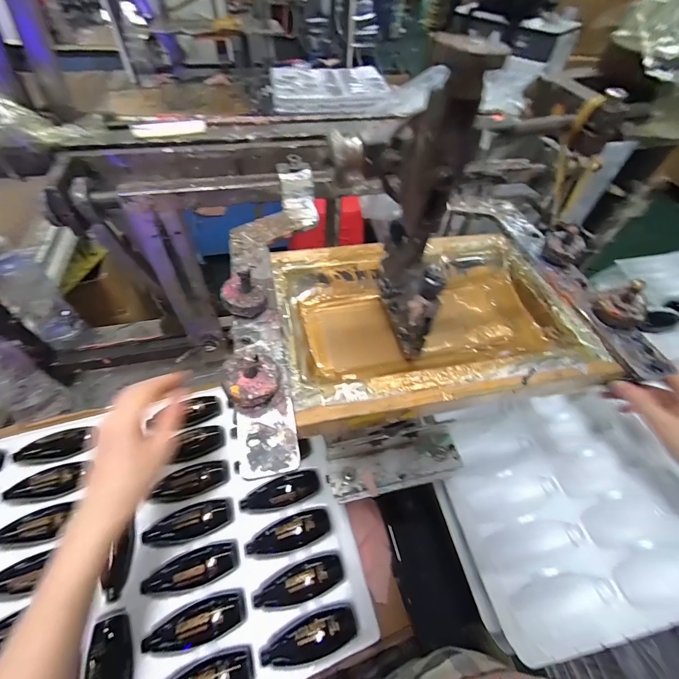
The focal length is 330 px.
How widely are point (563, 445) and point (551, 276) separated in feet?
0.857

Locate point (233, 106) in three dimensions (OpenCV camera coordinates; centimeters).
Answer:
(-44.7, -98.2, 138.1)

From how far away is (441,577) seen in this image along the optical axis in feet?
1.659

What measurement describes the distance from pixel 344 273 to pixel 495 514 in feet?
1.071

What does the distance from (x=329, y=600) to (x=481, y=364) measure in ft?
1.121

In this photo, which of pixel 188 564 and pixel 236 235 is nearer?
pixel 236 235

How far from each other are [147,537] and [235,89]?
1.684 m

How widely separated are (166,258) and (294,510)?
356 mm

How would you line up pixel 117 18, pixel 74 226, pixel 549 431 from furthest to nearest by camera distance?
pixel 117 18
pixel 549 431
pixel 74 226

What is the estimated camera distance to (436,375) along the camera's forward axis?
0.220 meters

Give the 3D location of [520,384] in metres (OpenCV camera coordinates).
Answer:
(0.121, 0.030, 0.220)

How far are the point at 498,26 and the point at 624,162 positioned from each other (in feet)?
5.647

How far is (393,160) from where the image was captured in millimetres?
179

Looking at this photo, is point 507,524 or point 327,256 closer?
point 327,256

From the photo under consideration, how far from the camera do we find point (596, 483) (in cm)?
40.1

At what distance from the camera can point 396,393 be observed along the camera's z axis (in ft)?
0.688

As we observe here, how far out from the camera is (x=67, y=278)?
1.112 m

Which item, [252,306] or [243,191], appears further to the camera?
[243,191]

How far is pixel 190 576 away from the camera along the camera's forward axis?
0.364 m

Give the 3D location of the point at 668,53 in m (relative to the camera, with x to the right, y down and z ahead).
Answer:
(0.194, -0.168, 0.193)

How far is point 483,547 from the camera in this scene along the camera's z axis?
35.9cm

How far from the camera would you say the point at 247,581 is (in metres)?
0.383

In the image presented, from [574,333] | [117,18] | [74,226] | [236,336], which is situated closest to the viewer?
[236,336]
